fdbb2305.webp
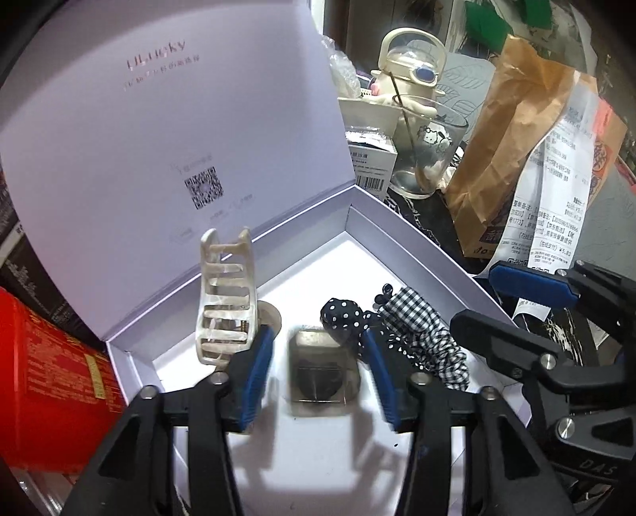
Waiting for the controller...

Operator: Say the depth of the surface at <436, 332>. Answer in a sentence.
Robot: The camera is separated from the surface at <436, 332> by 0.149 meters.
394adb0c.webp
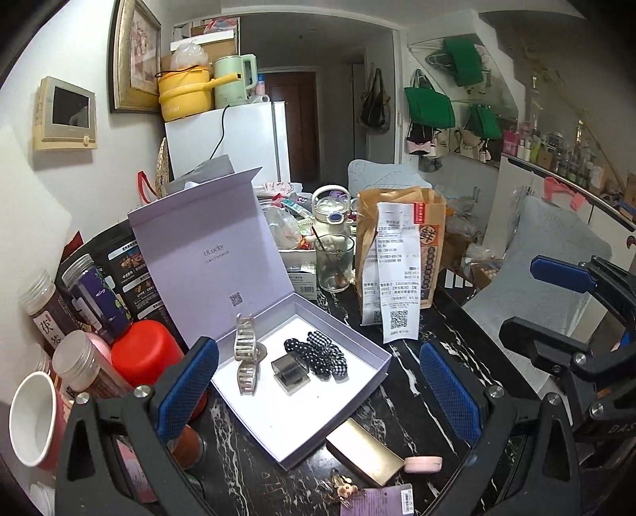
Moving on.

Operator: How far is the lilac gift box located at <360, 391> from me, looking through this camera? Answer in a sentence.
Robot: The camera sees the lilac gift box located at <360, 391> at a depth of 0.294 meters.
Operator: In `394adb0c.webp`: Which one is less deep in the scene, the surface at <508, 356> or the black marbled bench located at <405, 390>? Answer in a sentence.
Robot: Measured from the camera, the closer of the surface at <508, 356> and the black marbled bench located at <405, 390> is the black marbled bench located at <405, 390>.
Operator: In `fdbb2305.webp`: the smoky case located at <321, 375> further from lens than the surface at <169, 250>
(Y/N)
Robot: Y
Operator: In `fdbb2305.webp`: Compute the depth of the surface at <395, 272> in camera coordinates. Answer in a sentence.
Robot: The estimated depth of the surface at <395, 272> from the camera is 0.206 meters.
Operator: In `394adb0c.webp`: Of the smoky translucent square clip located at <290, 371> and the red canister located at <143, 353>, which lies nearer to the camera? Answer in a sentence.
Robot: Looking at the smoky translucent square clip located at <290, 371> and the red canister located at <143, 353>, what sits nearer the lens is the red canister.
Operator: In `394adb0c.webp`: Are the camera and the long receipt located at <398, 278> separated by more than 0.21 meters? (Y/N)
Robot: Y
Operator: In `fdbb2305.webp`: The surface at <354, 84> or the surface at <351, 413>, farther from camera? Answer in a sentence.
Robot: Measured from the camera, the farther of the surface at <354, 84> and the surface at <351, 413> is the surface at <354, 84>.
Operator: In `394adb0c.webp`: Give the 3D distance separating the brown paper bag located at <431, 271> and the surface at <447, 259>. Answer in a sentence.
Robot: The brown paper bag located at <431, 271> and the surface at <447, 259> are 1.584 meters apart.
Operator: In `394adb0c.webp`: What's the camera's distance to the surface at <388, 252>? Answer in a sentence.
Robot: Looking through the camera, the surface at <388, 252> is about 0.408 meters away.
